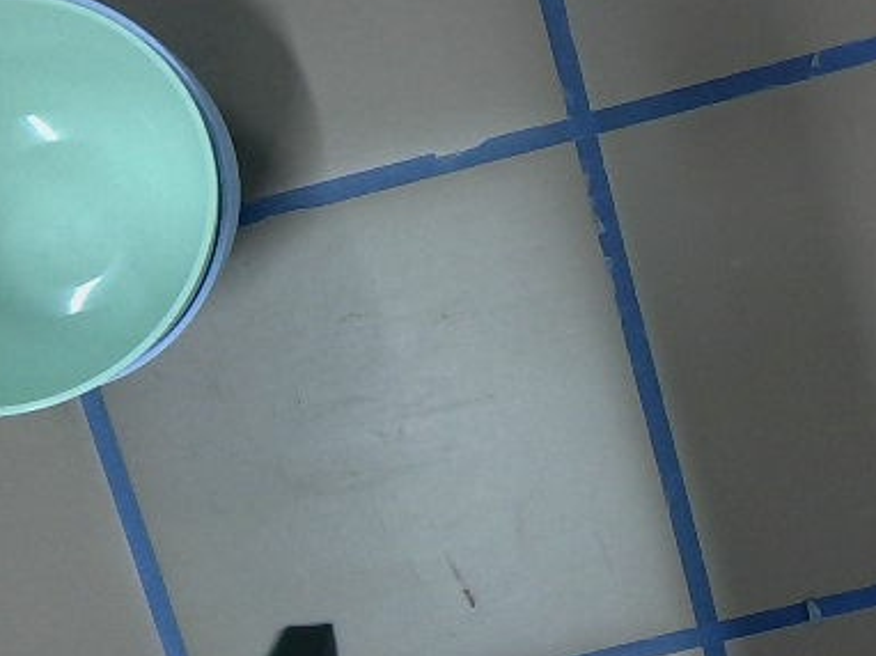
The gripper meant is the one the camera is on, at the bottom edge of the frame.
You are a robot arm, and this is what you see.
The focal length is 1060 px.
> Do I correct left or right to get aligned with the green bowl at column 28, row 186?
left
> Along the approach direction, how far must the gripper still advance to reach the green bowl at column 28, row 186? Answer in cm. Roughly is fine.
roughly 29 centimeters
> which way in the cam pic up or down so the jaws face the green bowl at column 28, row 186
up
